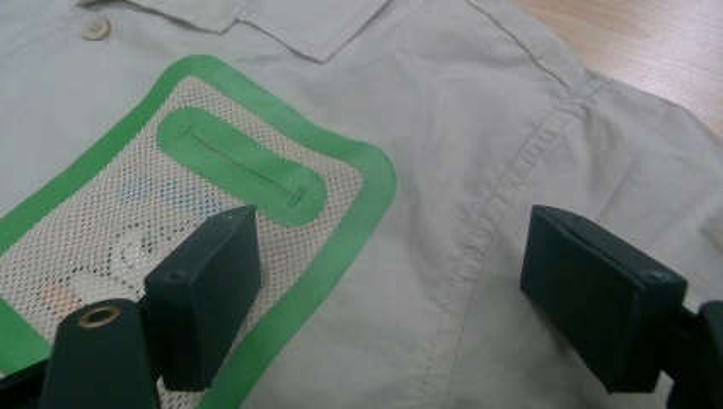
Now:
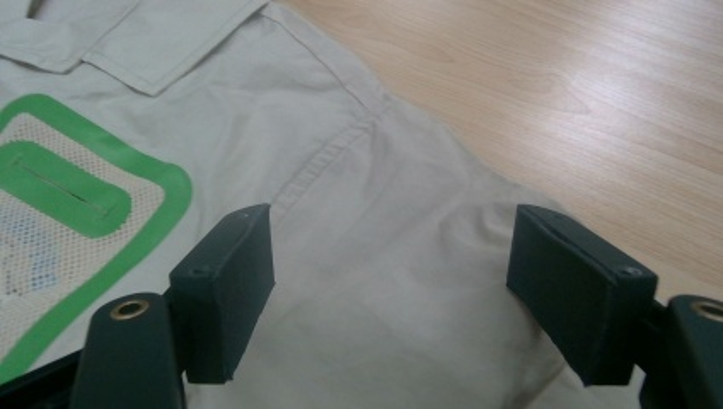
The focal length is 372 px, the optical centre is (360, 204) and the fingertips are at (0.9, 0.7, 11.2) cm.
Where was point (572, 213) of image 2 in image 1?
out of view
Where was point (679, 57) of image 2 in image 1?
out of view
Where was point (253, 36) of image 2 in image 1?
out of view
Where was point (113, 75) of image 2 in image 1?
[276, 37]
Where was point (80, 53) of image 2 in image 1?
[235, 11]
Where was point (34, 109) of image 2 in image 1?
[202, 72]
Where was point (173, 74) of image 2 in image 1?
[338, 38]
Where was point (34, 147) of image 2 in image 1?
[205, 115]
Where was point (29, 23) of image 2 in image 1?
out of view
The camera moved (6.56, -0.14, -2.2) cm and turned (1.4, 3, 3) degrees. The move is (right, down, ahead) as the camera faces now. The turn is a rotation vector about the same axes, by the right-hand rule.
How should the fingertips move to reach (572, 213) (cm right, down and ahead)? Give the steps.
Same point in image 1: out of view, so can't triangulate
Estimated depth ≈ 13.8 cm
Right of the camera = (x - centre x) · depth / focal length = (572 - 360) · 13.8 / 372 = 7.9 cm
Down from the camera = (y - centre y) · depth / focal length = (213 - 204) · 13.8 / 372 = 0.3 cm
Offset = (right, down, depth) - fingertips = (7.9, 0.3, 13.8) - (0.9, 0.7, 11.2) = (7.0, -0.4, 2.6) cm
Between the fingers? no
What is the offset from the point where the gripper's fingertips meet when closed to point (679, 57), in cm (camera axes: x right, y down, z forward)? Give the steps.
Same point in image 1: out of view, so can't triangulate
Estimated depth ≈ 19.0 cm
Right of the camera ≈ 16.5 cm
Down from the camera ≈ -7.6 cm
Offset = (right, down, depth) - fingertips = (16.5, -7.6, 19.0) - (0.9, 0.7, 11.2) = (15.6, -8.3, 7.8) cm
Between the fingers? no
